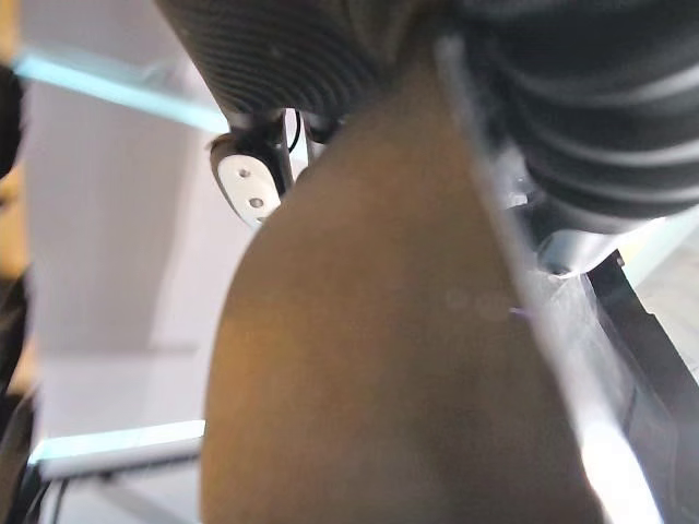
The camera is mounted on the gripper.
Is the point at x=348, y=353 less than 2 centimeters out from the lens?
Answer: No
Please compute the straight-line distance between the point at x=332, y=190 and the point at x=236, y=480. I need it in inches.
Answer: 2
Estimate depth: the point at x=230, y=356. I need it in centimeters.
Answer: 7
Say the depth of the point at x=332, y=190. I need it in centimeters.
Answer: 6
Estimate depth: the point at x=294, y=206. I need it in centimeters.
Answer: 7
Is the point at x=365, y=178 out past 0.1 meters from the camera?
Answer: No
